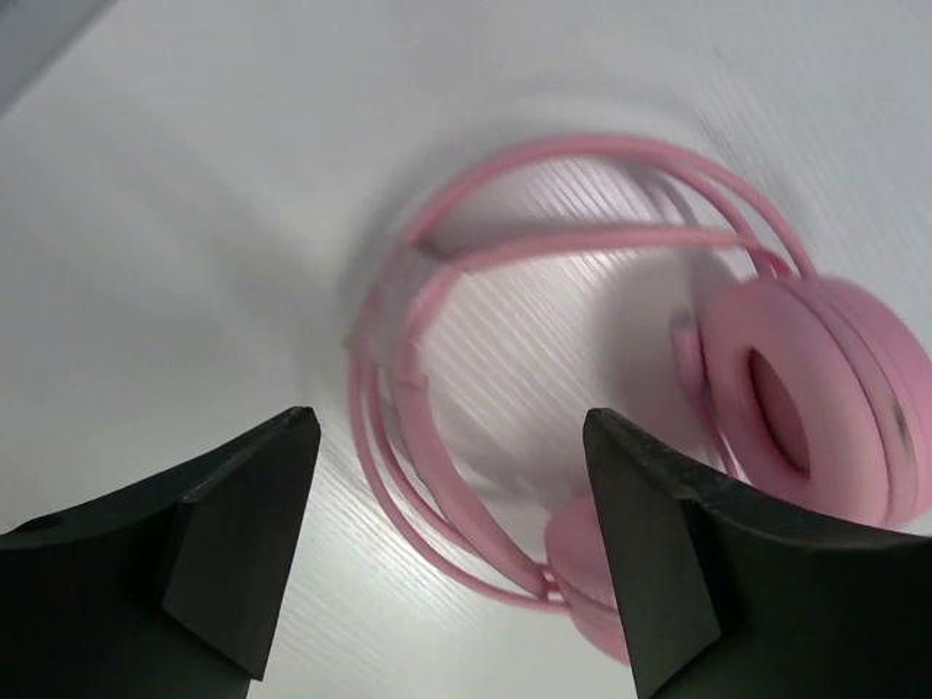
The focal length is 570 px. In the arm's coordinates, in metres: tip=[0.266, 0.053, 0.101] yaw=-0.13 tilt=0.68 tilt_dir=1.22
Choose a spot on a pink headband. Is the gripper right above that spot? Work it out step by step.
Pink headband: at (428, 262)
Going straight down, the gripper lands at: (423, 360)
Error right in the picture ≈ 0.005 m
Error up in the picture ≈ 0.035 m
Picture right, in the arm's axes = (cos(yaw), sin(yaw)) = (cos(-0.13), sin(-0.13)) = (0.992, -0.130)
Picture up, in the arm's axes = (-sin(yaw), cos(yaw)) = (0.130, 0.992)
Move = error right · picture right + error up · picture up = 0.005 · (0.992, -0.130) + 0.035 · (0.130, 0.992) = (0.010, 0.034) m
Goal = tip + move = (0.266, 0.053) + (0.010, 0.034) = (0.276, 0.087) m
Distance to move = √(0.010² + 0.034²) = 0.035 m
Lined up (within 0.02 m)? 0.035 ≥ 0.02, so no
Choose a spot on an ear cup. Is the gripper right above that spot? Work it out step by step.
Ear cup: at (574, 545)
Going straight down, the gripper lands at: (423, 360)
Error right in the picture ≈ 0.053 m
Error up in the picture ≈ -0.070 m
Picture right, in the arm's axes = (cos(yaw), sin(yaw)) = (cos(-0.13), sin(-0.13)) = (0.992, -0.130)
Picture up, in the arm's axes = (-sin(yaw), cos(yaw)) = (0.130, 0.992)
Move = error right · picture right + error up · picture up = 0.053 · (0.992, -0.130) + (-0.070) · (0.130, 0.992) = (0.043, -0.076) m
Goal = tip + move = (0.266, 0.053) + (0.043, -0.076) = (0.309, -0.023) m
Distance to move = √(0.043² + (-0.076)²) = 0.087 m
Lined up (within 0.02 m)? 0.087 ≥ 0.02, so no
